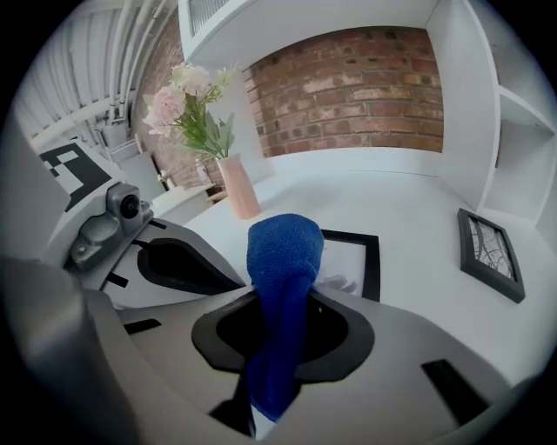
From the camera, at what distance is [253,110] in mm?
517

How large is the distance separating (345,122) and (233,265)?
567 mm

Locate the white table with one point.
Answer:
[409, 190]

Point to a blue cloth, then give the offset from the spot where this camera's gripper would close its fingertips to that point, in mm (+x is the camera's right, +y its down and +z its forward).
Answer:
(284, 249), offset (6, -32, -11)

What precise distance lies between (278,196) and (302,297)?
0.934ft

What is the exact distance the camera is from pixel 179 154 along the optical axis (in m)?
1.010

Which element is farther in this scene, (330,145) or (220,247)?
(330,145)

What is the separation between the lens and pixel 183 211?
756 mm

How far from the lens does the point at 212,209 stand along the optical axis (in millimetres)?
387

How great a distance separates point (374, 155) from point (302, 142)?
300 mm

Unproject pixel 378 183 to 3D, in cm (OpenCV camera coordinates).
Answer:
(24.0, -9.5, 29.4)

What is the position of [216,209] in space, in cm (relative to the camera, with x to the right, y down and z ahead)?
(-20.9, -3.2, 37.1)

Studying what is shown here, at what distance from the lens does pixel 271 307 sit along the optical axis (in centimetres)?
7.8

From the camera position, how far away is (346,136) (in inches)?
16.81

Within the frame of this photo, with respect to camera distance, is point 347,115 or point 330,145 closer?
point 347,115

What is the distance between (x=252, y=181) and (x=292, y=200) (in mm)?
310

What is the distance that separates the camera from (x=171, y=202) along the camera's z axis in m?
0.784

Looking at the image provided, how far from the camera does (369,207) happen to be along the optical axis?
0.217 meters

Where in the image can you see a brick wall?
(348, 88)

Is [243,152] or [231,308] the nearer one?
[231,308]
